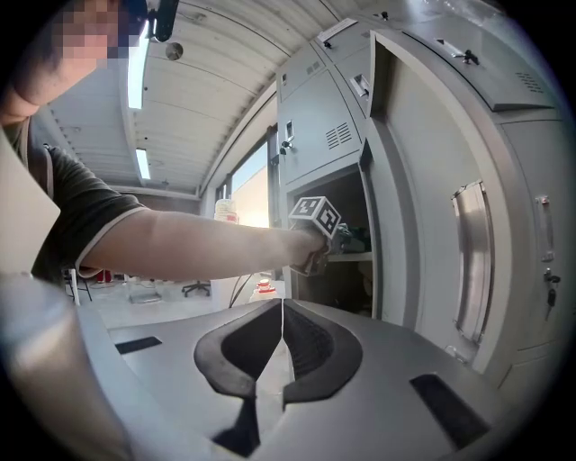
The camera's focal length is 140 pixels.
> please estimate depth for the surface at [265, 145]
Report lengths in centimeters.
The depth is 209.7 cm.
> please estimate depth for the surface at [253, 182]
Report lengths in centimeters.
The depth is 225.5 cm.
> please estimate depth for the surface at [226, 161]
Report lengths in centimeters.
The depth is 259.2 cm.
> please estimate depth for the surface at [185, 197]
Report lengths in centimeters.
The depth is 374.2 cm.
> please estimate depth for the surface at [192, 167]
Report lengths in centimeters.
The depth is 294.8 cm.
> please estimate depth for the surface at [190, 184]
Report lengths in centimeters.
The depth is 376.2 cm.
